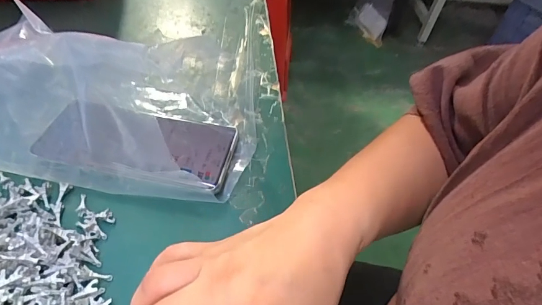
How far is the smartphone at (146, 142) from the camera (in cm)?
31.3
